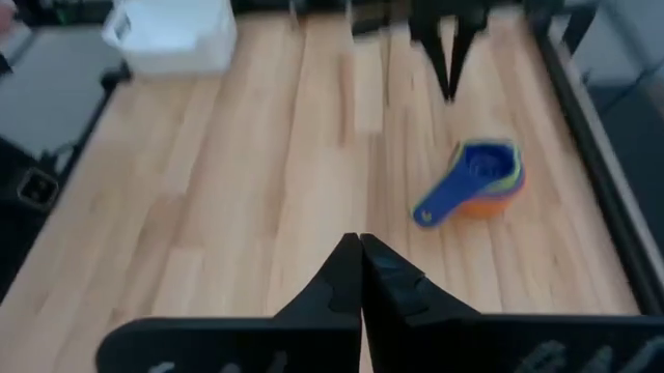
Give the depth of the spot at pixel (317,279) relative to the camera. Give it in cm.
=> 7.3 centimetres
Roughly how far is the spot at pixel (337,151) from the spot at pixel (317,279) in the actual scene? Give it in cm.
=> 41.2 centimetres
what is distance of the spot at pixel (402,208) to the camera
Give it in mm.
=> 423 millimetres
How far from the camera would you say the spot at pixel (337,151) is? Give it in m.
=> 0.478 metres
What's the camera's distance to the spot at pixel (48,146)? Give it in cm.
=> 53.5 centimetres
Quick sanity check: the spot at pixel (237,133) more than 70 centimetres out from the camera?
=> no
